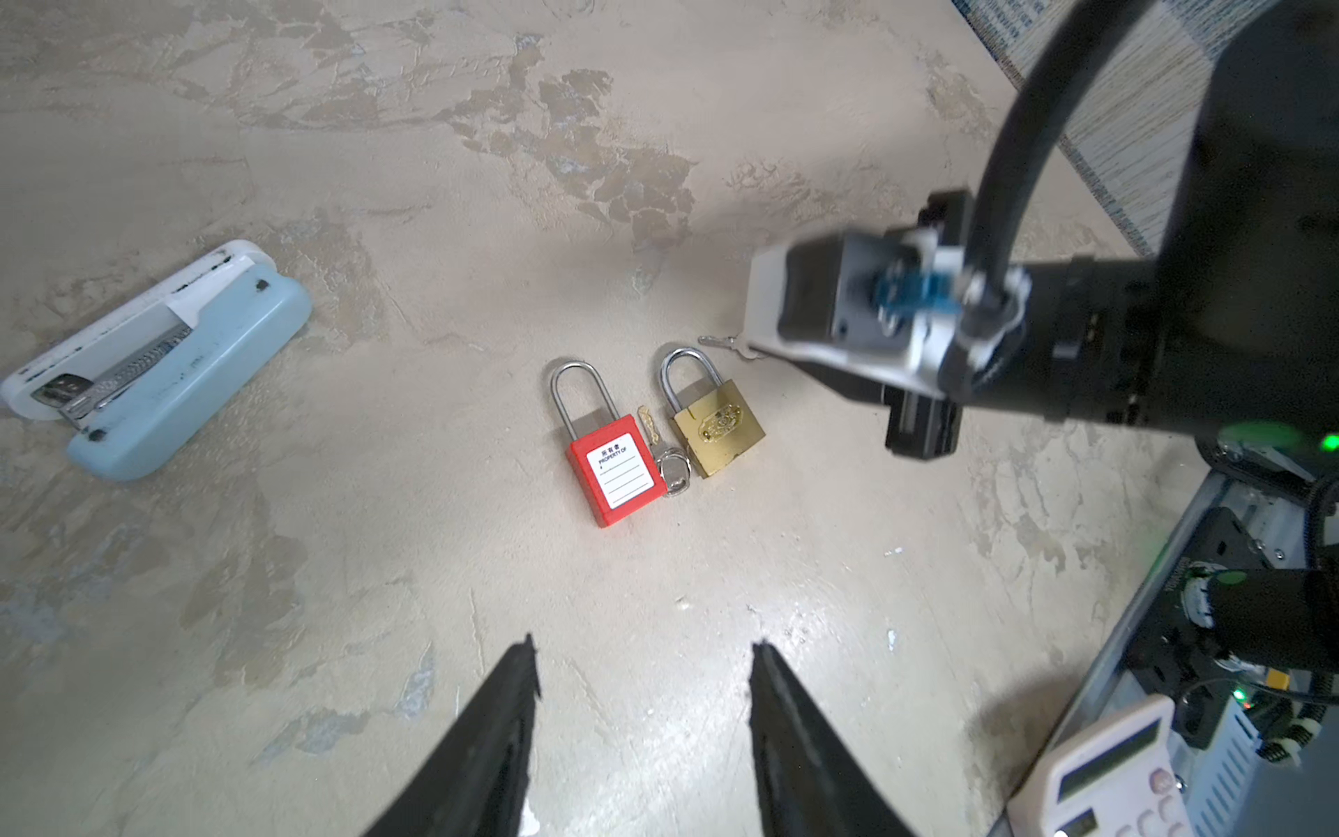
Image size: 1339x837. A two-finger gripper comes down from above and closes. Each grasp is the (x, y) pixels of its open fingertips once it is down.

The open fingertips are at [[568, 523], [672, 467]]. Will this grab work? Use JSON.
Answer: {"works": true}

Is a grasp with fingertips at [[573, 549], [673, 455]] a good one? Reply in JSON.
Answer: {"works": true}

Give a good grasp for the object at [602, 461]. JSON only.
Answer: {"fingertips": [[563, 500], [658, 450]]}

